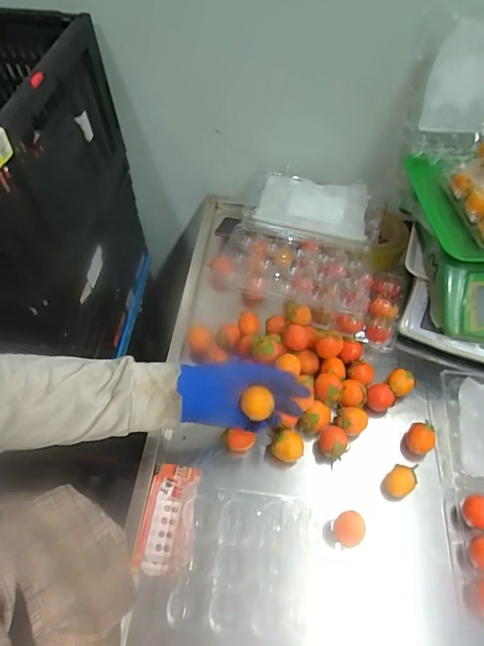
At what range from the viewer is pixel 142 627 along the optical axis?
447 mm

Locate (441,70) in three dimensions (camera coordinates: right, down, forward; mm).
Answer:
(304, -384, 614)

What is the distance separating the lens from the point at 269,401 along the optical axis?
475mm

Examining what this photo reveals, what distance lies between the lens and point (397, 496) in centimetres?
51.5

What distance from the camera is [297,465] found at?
55.4 cm

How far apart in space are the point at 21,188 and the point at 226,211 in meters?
0.424

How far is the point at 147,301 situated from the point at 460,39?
88.5 cm

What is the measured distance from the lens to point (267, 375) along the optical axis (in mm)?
477

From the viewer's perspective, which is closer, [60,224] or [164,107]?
[60,224]

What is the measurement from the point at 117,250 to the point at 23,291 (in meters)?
0.295

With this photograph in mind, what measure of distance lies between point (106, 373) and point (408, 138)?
0.555 meters

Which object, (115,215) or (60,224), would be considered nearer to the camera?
(60,224)

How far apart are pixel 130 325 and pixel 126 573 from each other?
557 mm

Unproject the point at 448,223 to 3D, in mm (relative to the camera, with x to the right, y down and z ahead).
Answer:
(295, -143, 575)

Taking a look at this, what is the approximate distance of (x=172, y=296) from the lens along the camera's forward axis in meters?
1.135

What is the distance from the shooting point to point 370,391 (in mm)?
579

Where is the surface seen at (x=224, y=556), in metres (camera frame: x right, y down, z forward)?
(-0.020, 0.271, 0.475)

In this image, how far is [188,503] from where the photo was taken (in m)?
0.483

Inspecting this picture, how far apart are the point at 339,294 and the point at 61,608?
51.0 centimetres

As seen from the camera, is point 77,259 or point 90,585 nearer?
point 90,585

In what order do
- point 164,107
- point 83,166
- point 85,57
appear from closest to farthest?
point 85,57, point 83,166, point 164,107

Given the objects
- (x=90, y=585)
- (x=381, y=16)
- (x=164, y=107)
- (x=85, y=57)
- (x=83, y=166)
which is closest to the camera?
(x=90, y=585)

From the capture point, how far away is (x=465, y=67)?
605 mm
